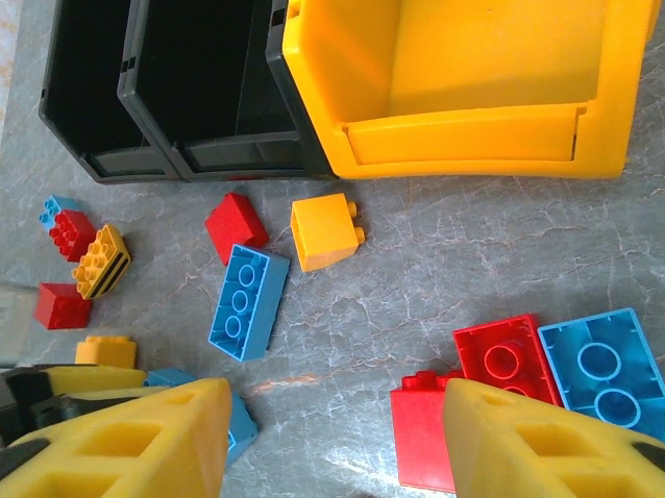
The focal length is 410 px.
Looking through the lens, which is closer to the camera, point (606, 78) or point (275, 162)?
point (606, 78)

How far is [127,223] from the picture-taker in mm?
363

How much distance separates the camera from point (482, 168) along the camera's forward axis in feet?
0.536

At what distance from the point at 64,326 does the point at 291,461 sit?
10.25 inches

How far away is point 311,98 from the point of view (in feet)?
0.577

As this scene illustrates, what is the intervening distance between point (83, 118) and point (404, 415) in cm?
32.2

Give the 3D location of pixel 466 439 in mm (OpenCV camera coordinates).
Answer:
(26, 37, 79)

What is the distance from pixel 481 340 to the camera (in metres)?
0.168

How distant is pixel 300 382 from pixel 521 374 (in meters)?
0.128

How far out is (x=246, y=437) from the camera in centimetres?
24.6

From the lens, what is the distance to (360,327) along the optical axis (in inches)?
8.75

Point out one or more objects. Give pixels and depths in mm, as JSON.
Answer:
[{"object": "yellow bin", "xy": [468, 134], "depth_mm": 158}]

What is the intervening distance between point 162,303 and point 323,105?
0.223m

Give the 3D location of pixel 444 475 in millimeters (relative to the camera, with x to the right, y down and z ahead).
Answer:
(44, 89, 159)

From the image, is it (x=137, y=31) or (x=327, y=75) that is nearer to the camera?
(x=327, y=75)

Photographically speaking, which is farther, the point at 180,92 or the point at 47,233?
the point at 47,233

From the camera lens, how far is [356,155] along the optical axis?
0.620 feet

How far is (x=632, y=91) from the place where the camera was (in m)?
0.121
